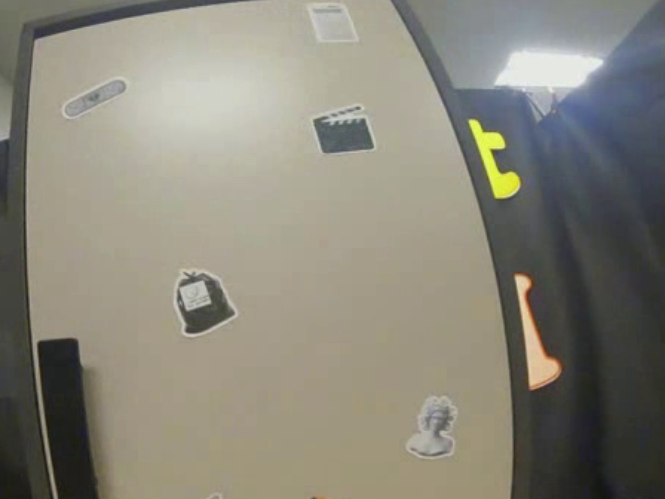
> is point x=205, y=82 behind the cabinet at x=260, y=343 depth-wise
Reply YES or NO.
YES
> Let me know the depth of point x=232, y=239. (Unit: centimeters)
33.8 cm
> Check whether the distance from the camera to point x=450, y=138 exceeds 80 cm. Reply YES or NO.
NO
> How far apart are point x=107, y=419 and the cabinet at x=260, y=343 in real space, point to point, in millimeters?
125 mm
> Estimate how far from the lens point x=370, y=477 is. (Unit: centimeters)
30.6 cm
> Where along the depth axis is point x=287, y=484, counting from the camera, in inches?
11.7 in
